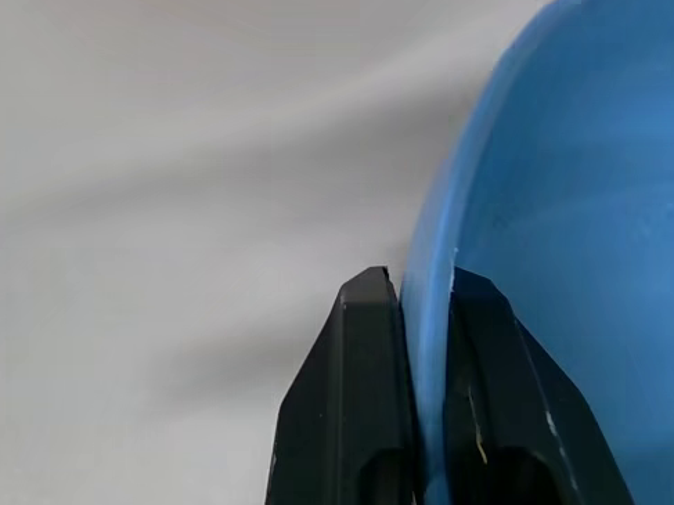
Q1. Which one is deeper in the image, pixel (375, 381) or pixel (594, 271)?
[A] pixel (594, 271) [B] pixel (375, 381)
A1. [A]

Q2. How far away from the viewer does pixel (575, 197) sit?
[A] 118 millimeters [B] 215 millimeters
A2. [A]

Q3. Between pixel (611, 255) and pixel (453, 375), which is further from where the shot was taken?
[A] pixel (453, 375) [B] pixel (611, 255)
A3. [B]

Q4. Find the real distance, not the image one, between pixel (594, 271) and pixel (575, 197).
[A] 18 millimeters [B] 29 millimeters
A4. [A]

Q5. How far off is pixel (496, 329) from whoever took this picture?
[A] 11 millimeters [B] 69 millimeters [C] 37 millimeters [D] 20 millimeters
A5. [B]

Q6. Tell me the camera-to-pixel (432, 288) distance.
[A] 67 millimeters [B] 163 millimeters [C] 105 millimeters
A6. [A]

